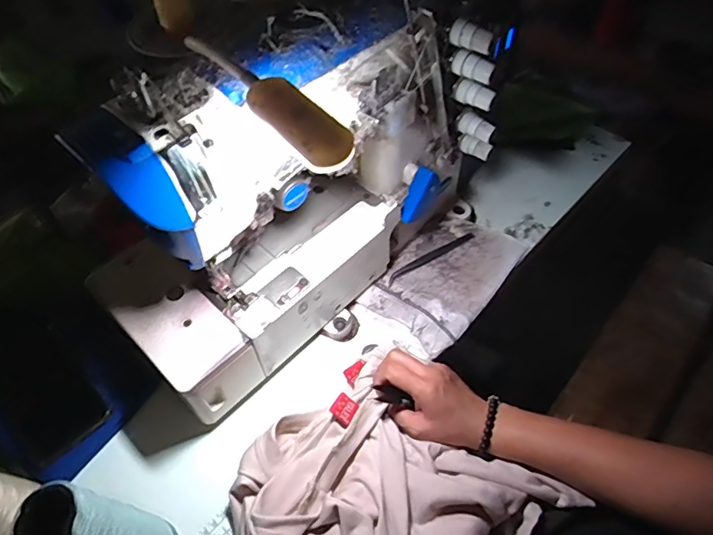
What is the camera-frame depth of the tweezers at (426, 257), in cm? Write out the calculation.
Edges: (387, 282), (472, 233)
True size across the view ≈ 12.6 cm
Apparent size = √((472 - 387)² + (282 - 233)²) = 98 px
Focal length ≈ 510 px
Distance = focal length × true size / apparent size = 510 × 12.6 / 98 = 65.6 cm
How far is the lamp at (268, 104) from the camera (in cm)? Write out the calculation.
Edges: (190, 36), (328, 174)
True size across the view ≈ 12.8 cm
Apparent size = √((328 - 190)² + (174 - 36)²) = 195 px
Distance = focal length × true size / apparent size = 510 × 12.8 / 195 = 33.5 cm
